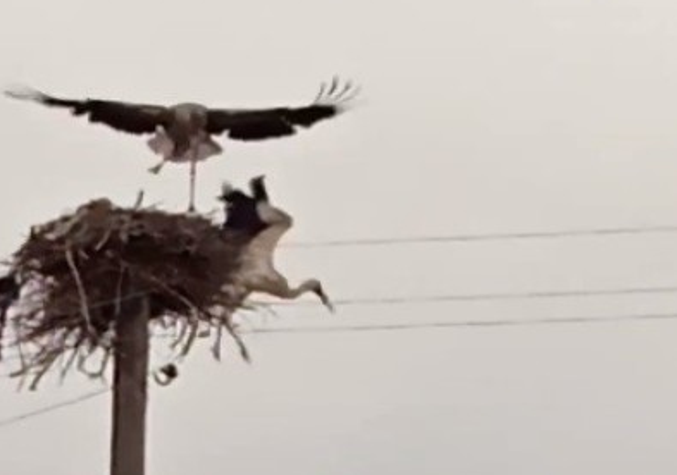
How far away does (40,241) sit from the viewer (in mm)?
9558

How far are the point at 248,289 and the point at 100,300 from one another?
61 centimetres

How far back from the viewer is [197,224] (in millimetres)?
9723

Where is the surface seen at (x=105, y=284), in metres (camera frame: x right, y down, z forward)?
(-0.84, 0.17, 9.46)

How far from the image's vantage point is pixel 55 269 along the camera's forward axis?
953 centimetres

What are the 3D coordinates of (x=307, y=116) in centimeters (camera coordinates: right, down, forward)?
(-13, -50, 1079)

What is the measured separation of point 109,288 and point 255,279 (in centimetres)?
59

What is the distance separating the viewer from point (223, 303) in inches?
379

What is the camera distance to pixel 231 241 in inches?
384

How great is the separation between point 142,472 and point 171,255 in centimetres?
83

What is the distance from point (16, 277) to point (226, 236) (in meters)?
0.81

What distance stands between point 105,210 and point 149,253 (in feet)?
0.82

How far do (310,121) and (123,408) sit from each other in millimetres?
2019

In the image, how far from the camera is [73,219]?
9.58 metres

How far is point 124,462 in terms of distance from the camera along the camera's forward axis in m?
9.20

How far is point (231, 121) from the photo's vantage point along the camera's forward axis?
10.4 m

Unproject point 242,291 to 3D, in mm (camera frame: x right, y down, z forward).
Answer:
(-359, 202, 9719)

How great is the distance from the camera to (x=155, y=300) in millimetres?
9499
